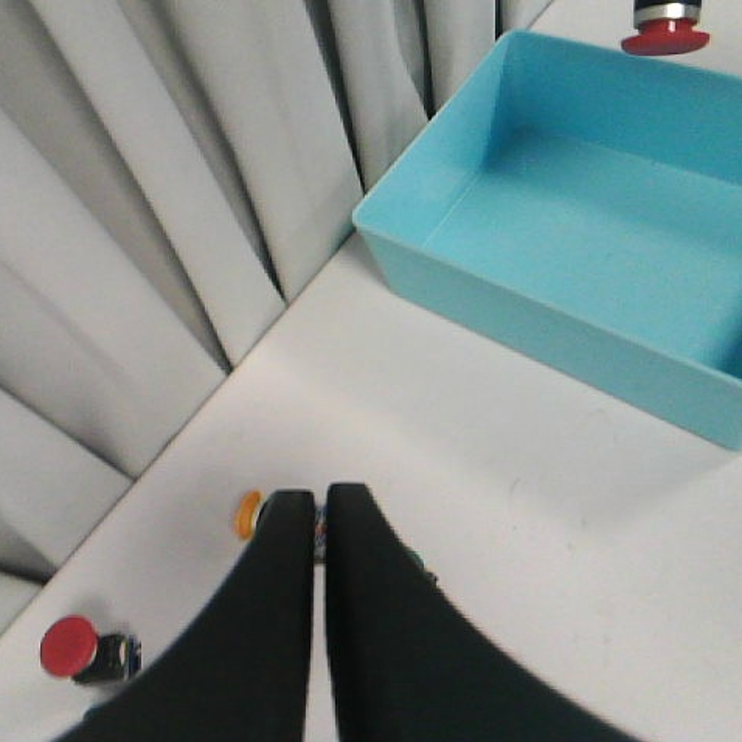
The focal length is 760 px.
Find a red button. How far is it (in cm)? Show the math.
Location: (69, 644)
Endpoints: (50, 628), (87, 665)
Size in the image = √((87 − 50)² + (665 − 628)²) = 52 px
True size ≈ 3.6 cm
Distance from the camera = focal length × true size / size in the image = 760 × 3.6 / 52 = 52.6 cm
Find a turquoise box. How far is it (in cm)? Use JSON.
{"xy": [613, 213], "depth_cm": 64.2}
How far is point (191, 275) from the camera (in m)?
0.550
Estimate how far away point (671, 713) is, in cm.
44.7
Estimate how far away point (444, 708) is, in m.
0.063
